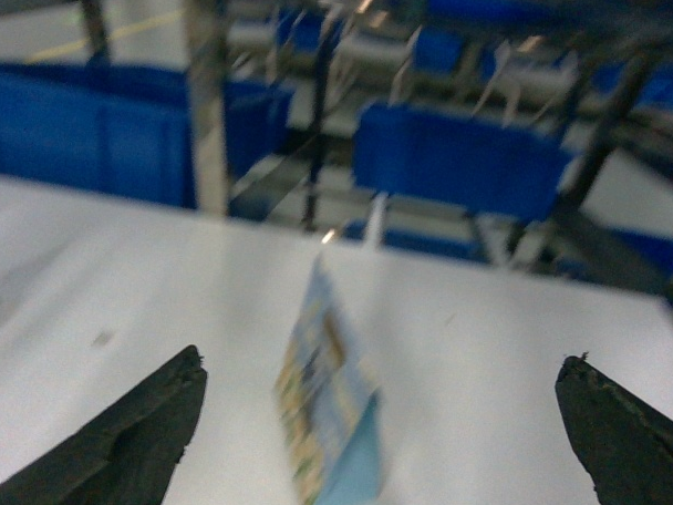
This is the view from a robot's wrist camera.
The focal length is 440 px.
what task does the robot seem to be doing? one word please grasping
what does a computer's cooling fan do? it moves air over hot parts so they don't overheat.
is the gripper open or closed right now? it's open, with the fingers spread wide apart.
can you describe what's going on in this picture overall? a blurry view looks across a white tabletop with a crumpled, patterned bluish and tan item standing on it. two dark gripper fingers come in from the lower left and right. behind the table there's a rack with blue bins.
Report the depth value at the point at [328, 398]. The point at [328, 398] sits about 30.2cm away.
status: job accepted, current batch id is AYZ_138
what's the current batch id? it's AYZ_138
